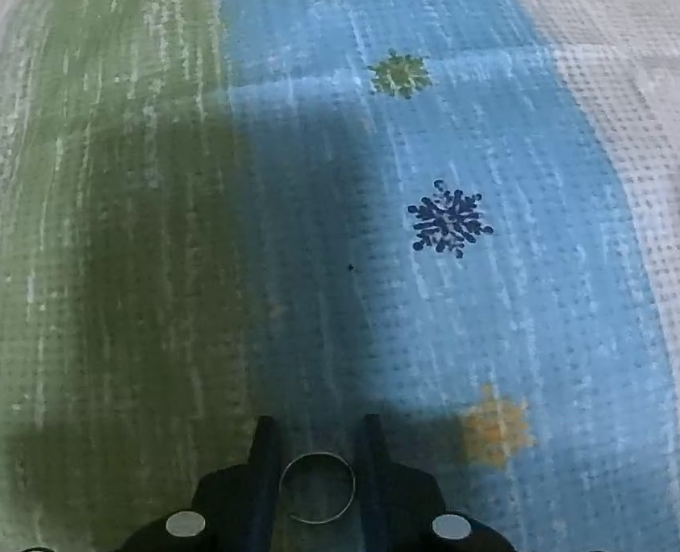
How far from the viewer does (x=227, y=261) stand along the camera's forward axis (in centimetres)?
13.4

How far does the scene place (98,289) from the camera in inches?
5.10

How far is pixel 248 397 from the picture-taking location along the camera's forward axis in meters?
0.12

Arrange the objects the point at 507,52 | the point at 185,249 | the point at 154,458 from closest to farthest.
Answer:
the point at 154,458
the point at 185,249
the point at 507,52

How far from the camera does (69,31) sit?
16.9 centimetres

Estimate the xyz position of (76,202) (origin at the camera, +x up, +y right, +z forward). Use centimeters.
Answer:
(2.4, -8.3, 14.0)

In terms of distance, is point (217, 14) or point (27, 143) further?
point (217, 14)

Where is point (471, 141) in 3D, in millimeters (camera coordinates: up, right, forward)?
(42, 41, 146)

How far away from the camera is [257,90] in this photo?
0.15 meters

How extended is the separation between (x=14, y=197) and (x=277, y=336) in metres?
0.10

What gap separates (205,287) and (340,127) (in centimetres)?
6.4

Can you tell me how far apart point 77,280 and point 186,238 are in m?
0.04

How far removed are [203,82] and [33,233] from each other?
7.6cm

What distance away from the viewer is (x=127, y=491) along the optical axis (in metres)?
0.11

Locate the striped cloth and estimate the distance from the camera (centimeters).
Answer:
(164,121), 15.1 centimeters

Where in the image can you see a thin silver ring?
(317, 489)

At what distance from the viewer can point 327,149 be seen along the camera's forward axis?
0.15 metres

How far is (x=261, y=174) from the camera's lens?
5.66 inches

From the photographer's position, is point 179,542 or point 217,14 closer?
point 179,542
